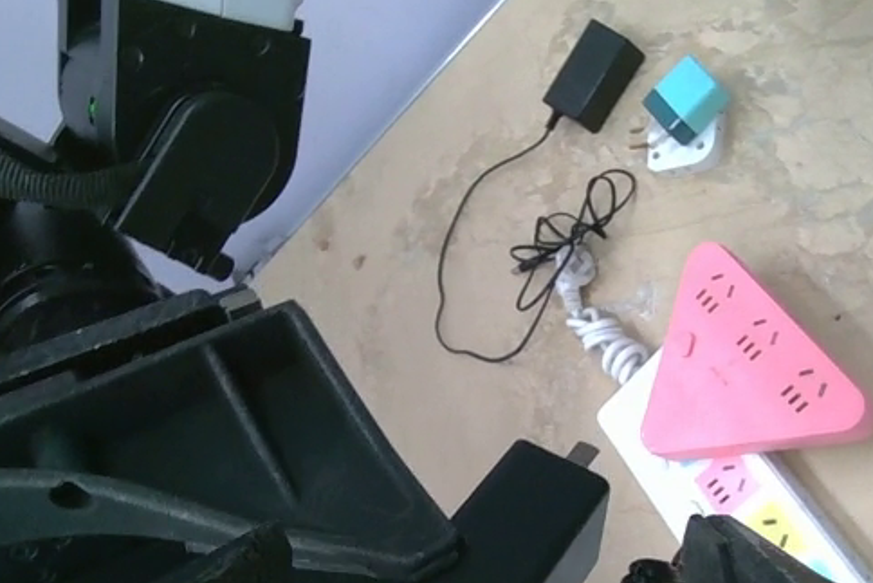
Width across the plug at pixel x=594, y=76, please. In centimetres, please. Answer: The plug at pixel x=594, y=76: about 5.0 centimetres.
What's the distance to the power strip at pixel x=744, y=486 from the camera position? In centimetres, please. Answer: About 46.8 centimetres.
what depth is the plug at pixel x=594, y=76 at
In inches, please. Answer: I'd estimate 23.5 inches.
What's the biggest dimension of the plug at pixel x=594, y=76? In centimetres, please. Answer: 7.1 centimetres or so.
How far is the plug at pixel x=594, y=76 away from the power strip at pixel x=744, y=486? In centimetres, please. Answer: Around 33.9 centimetres.
